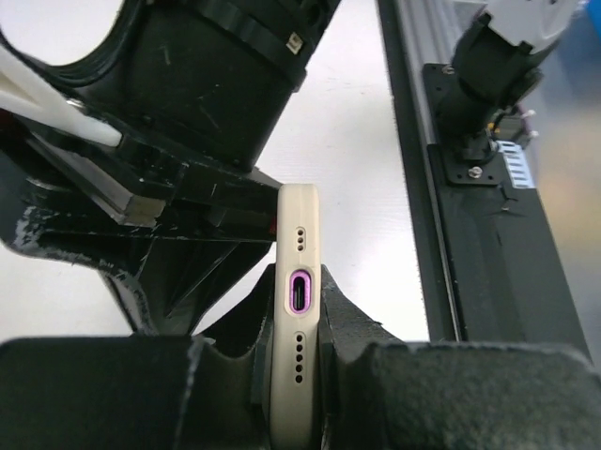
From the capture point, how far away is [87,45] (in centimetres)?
48.4

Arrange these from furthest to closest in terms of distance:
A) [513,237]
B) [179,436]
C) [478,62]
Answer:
[513,237] → [478,62] → [179,436]

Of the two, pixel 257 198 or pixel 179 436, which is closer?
pixel 179 436

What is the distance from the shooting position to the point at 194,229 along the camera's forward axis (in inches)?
4.58

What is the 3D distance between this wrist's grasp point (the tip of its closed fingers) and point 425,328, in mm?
274

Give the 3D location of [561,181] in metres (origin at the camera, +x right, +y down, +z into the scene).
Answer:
(0.336, -0.065, 0.475)

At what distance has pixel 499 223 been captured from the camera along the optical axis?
43.2 centimetres

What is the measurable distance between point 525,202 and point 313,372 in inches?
17.88

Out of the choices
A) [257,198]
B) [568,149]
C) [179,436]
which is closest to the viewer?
[179,436]

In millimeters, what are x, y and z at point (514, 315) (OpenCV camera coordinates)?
(224, 90, 388)

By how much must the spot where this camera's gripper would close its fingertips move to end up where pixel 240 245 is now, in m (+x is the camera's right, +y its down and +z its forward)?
(-0.026, -0.011, 0.014)

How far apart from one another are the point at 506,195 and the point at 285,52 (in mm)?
425

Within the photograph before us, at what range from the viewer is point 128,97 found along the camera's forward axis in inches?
3.93

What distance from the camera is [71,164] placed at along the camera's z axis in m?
0.08

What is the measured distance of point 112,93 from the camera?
0.10 m

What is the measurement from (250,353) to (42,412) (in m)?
0.04

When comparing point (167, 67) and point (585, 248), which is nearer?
point (167, 67)

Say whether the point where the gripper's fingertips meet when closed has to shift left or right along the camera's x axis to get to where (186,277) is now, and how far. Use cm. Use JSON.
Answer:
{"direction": "left", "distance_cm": 4.5}

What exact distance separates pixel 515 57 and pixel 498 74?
0.072 ft

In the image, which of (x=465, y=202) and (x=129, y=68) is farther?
(x=465, y=202)

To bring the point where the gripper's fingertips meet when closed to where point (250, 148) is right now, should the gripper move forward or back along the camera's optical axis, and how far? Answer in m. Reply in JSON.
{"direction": "back", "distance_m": 0.031}

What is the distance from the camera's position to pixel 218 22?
96 mm

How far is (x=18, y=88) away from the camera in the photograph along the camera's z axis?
0.241 ft

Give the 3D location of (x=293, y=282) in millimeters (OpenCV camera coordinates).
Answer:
(-3, 14, 98)

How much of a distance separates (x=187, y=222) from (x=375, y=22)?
57.9cm

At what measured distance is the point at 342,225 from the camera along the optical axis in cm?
41.6

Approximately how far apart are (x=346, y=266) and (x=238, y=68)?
312 mm
